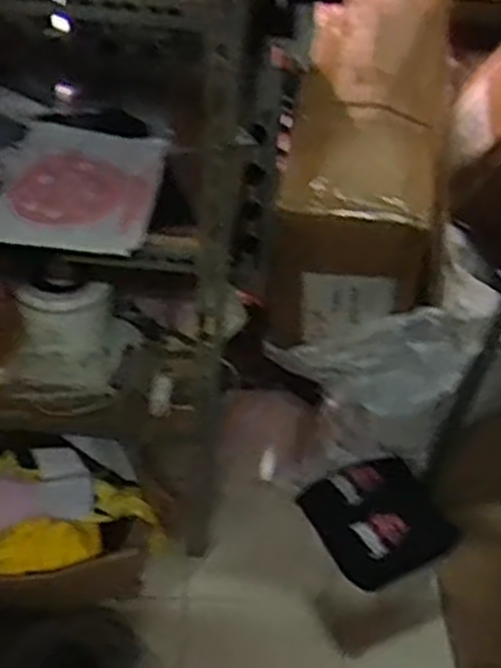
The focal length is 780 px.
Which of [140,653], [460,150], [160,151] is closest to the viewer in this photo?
[160,151]

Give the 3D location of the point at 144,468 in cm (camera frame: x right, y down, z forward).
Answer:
(-21.5, 27.3, 158.3)

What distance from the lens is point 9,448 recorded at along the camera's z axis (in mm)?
1584

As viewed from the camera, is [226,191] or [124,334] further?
[226,191]

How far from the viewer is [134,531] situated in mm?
1521

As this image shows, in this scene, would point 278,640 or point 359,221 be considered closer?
point 359,221

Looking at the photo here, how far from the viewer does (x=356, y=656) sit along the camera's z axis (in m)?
1.50

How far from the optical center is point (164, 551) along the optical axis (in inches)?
60.82

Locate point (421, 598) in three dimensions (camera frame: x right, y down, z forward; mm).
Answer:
(341, 529, 1533)

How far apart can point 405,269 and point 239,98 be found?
479 mm

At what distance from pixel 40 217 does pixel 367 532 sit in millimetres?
836

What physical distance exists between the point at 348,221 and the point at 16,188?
50.9cm

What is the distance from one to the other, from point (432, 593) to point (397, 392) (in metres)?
0.42

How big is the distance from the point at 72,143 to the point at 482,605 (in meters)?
1.16

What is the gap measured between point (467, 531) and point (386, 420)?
288 millimetres

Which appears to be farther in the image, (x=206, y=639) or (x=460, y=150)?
(x=460, y=150)

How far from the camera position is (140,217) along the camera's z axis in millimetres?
1121

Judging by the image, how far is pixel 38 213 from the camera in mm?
1118

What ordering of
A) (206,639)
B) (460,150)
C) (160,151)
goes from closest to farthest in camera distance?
(160,151) → (206,639) → (460,150)

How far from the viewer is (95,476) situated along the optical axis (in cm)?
157.9

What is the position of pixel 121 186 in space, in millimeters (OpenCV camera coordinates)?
(-193, -220, 1194)

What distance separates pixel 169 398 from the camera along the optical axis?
1.33 meters

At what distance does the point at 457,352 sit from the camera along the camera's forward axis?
4.714 ft
